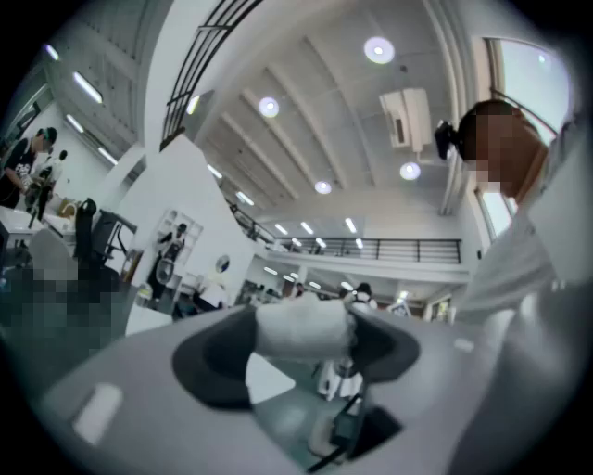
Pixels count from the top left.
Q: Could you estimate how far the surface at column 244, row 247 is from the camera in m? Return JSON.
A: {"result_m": 4.37}
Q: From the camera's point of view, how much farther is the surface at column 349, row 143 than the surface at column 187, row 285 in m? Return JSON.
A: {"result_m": 1.45}
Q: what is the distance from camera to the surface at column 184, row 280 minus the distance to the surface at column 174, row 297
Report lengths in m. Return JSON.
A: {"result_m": 0.47}
